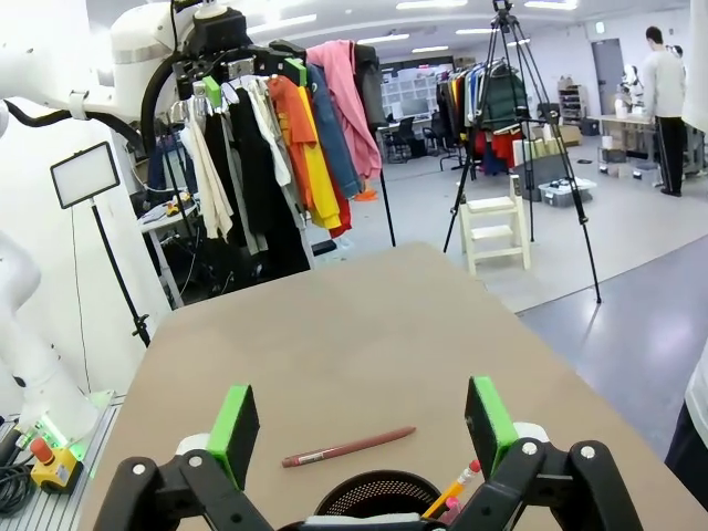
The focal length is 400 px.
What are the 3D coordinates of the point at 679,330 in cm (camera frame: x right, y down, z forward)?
(168.0, 28.9, 157.7)

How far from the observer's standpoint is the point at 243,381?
1.762ft

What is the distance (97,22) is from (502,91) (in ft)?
12.734

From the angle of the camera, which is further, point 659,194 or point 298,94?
point 659,194

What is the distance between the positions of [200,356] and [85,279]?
87.9cm

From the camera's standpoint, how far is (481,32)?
5275 millimetres

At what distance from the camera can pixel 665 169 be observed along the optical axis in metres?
3.120

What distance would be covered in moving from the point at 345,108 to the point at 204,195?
2.493ft

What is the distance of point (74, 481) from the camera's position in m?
0.536

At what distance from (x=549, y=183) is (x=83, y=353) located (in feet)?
12.914

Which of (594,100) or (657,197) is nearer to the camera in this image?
(657,197)

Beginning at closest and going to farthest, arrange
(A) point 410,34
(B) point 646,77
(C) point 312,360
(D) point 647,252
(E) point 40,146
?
(C) point 312,360 → (E) point 40,146 → (D) point 647,252 → (B) point 646,77 → (A) point 410,34

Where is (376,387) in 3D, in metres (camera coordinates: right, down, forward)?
(0.026, 0.136, 0.470)

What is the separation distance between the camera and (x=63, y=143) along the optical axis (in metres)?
1.210

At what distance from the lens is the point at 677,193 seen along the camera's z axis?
313.3cm

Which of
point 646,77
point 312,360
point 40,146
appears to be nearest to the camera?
point 312,360

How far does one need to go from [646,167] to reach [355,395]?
5193 millimetres

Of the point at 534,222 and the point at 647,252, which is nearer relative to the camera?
the point at 647,252

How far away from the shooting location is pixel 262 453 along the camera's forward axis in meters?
0.404

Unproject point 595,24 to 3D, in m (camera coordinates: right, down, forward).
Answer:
(4.302, -4.454, 5.246)

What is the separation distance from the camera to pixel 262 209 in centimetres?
176.8

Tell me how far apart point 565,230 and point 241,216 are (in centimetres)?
256.5

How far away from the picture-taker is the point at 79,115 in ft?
1.636
